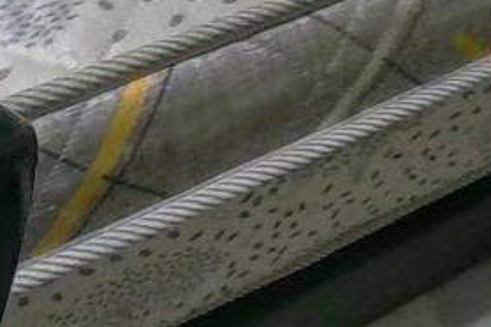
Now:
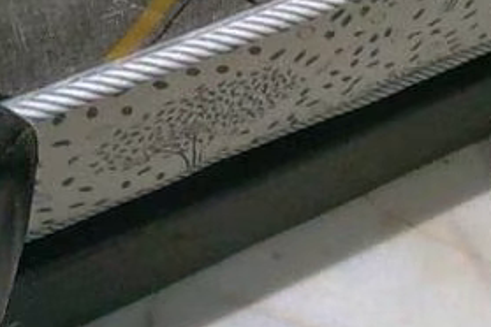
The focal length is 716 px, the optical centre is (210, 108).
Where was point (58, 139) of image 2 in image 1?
out of view
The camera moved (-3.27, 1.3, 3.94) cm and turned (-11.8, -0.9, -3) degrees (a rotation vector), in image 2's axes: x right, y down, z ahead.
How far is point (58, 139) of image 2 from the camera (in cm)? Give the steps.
In image 1: out of view, so can't triangulate
Depth by eye: about 28.3 cm
